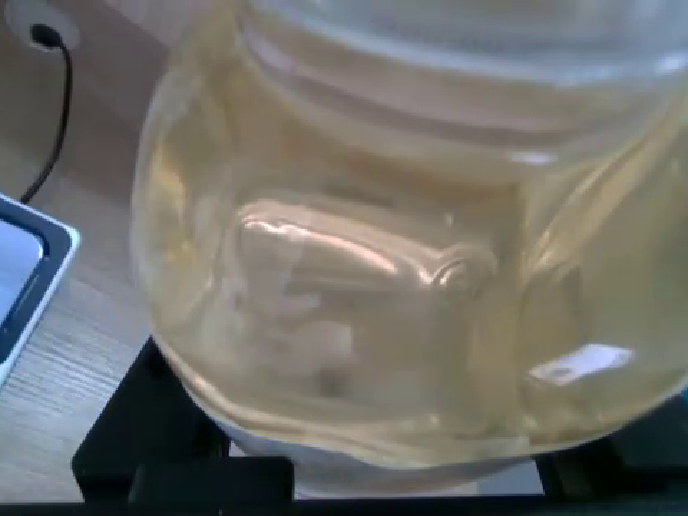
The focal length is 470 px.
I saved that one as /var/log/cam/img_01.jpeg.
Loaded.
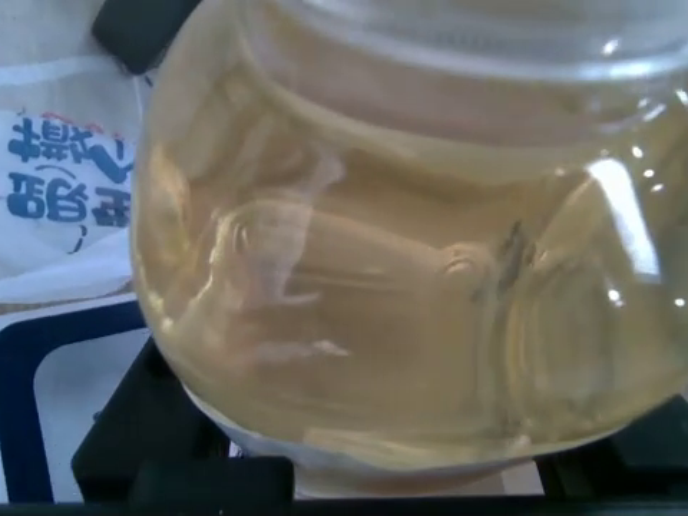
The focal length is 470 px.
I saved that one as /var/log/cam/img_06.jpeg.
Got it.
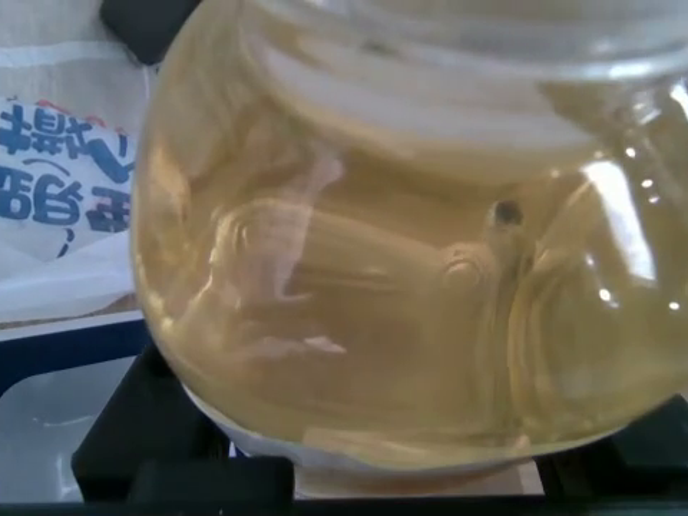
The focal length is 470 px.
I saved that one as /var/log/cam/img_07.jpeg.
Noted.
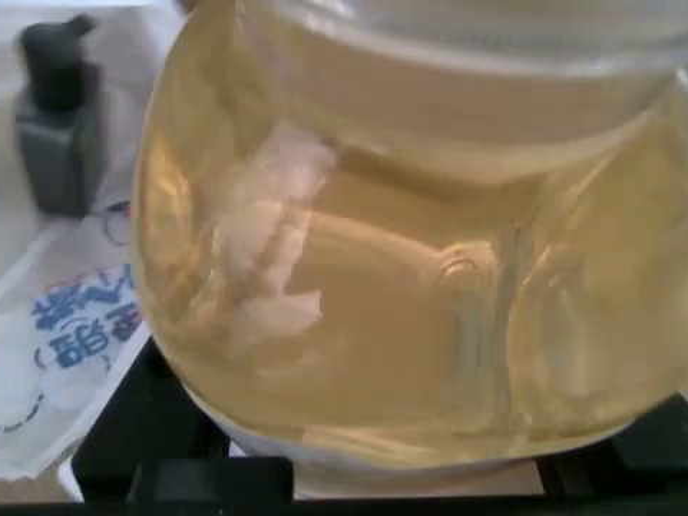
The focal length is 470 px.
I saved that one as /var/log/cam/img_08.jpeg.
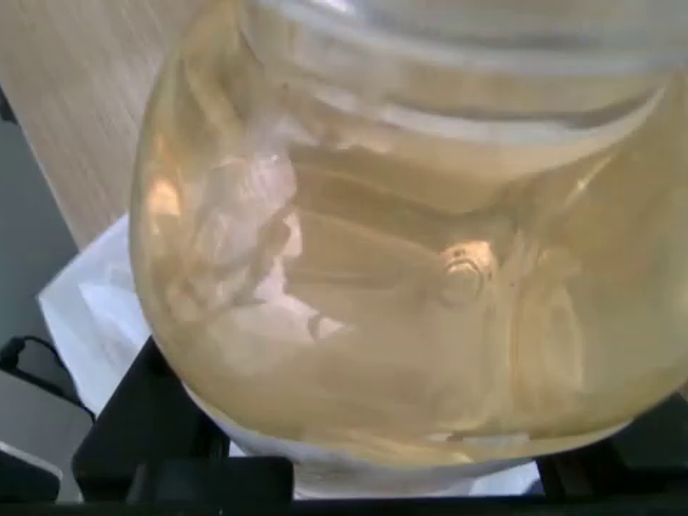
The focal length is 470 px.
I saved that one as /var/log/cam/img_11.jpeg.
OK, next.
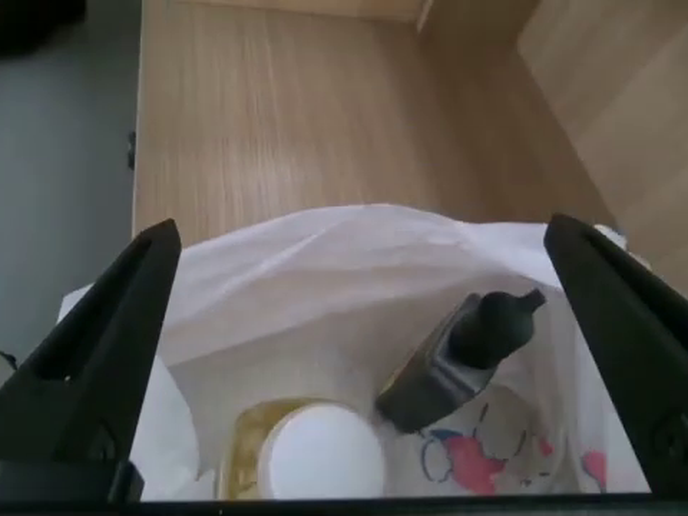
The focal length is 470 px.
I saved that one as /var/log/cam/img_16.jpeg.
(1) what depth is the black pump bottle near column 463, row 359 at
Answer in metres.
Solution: 0.260 m
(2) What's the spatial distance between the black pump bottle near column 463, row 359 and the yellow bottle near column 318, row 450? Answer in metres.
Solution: 0.147 m
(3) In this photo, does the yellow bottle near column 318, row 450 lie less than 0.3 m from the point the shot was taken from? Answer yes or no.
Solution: Yes
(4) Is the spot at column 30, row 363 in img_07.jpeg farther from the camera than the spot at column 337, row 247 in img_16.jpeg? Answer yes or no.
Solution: No
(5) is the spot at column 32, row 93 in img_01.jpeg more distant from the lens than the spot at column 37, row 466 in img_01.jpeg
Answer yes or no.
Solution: Yes
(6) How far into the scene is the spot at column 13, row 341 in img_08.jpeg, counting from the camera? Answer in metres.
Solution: 0.281 m
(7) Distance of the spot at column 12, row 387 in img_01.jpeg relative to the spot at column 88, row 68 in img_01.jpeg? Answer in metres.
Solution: 0.286 m
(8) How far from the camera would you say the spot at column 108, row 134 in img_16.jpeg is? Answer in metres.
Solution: 1.178 m
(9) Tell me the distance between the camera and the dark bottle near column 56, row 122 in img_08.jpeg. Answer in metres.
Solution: 0.261 m
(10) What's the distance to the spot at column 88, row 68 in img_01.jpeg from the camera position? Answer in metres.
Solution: 0.409 m
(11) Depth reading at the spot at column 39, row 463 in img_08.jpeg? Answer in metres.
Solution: 0.203 m
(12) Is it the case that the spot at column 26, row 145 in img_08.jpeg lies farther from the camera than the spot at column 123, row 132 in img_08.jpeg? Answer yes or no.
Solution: No
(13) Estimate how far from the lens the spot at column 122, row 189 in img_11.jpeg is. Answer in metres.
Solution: 0.349 m
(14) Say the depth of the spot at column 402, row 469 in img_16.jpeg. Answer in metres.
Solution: 0.317 m
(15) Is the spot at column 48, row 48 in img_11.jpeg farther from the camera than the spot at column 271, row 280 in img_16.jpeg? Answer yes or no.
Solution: Yes
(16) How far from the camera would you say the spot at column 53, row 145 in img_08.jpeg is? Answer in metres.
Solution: 0.267 m
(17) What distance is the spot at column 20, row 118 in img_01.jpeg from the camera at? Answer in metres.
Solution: 0.350 m
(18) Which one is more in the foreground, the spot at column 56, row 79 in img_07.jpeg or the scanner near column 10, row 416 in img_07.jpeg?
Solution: The scanner near column 10, row 416 in img_07.jpeg
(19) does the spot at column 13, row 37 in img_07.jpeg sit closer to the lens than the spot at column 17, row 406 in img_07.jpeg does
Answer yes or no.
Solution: No
